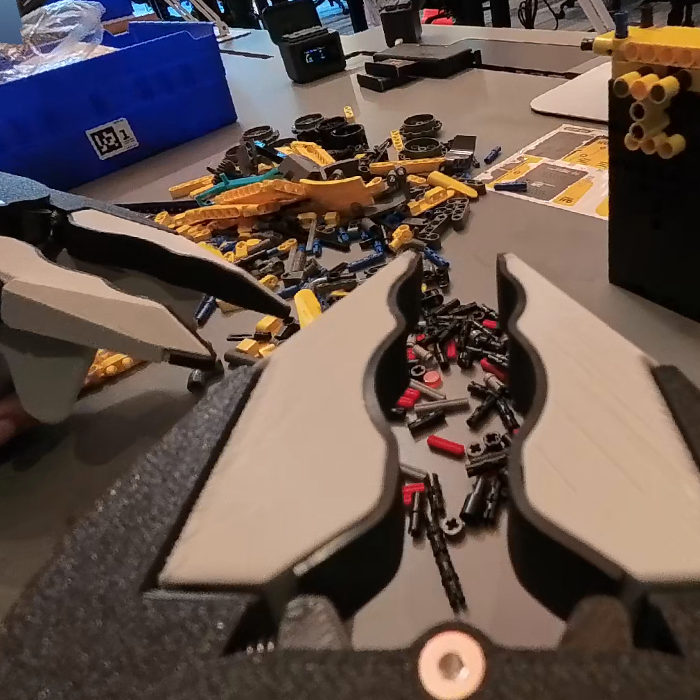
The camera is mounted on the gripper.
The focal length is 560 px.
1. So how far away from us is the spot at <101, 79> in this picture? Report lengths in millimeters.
574 mm
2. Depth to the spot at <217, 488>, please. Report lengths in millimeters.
81 mm
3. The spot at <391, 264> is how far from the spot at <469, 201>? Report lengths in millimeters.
284 mm
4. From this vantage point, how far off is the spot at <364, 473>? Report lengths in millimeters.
79 mm
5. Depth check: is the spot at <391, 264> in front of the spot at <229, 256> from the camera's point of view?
Yes
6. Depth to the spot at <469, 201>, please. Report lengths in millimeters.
384 mm
